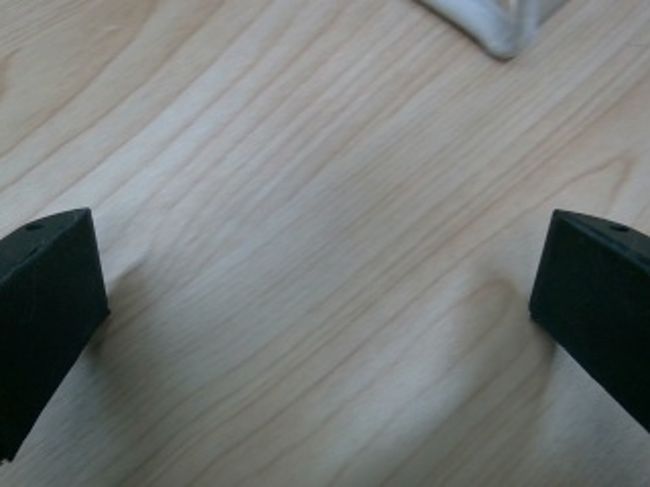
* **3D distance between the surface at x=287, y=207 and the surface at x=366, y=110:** 3.5 centimeters
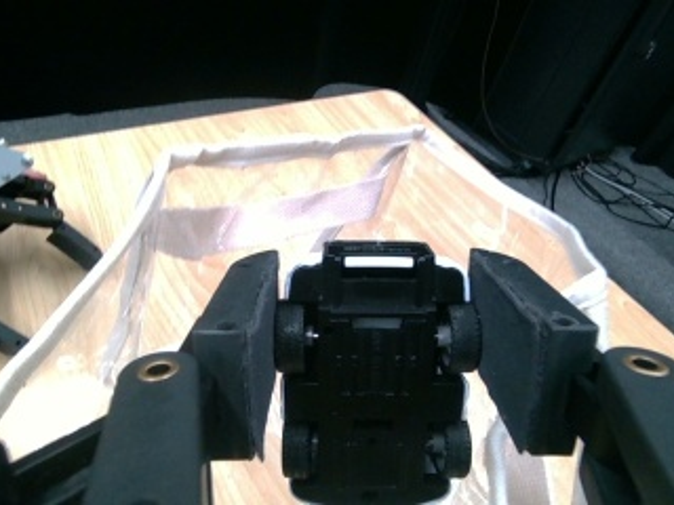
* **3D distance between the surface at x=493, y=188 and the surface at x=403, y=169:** 6.1 centimeters
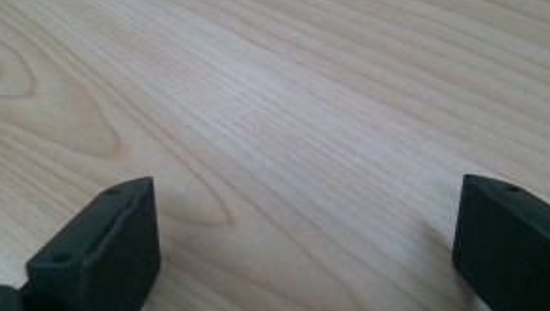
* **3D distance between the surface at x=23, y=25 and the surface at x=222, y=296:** 11.6 centimeters
